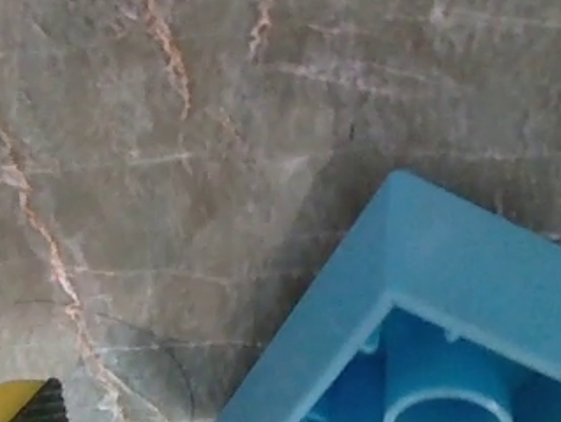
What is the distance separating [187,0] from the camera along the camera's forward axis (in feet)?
0.234

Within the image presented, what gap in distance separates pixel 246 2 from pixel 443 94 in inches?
0.91

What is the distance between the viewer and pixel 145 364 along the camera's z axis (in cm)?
11.0

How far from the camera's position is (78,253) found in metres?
0.097

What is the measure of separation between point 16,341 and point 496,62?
84 mm

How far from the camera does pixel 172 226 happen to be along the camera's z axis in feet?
0.299

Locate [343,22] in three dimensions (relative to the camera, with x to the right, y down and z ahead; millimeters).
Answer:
(6, -20, 70)

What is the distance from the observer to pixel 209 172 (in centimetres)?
8.5

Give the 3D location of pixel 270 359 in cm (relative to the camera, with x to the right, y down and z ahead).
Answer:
(-0.1, 1.9, 9.0)

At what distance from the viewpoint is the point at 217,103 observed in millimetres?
78

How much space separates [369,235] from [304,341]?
0.015m

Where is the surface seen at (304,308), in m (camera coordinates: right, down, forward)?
(0.003, 0.012, 0.085)

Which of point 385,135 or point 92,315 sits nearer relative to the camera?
point 385,135

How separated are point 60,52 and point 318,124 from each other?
0.100ft

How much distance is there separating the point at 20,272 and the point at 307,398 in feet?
0.172

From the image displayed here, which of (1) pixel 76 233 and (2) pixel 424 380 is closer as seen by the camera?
(2) pixel 424 380

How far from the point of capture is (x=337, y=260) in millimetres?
80

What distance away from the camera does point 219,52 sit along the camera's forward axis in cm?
7.4

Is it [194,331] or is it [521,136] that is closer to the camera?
[521,136]

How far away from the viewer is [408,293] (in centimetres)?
6.0

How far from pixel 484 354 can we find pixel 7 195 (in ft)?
0.208
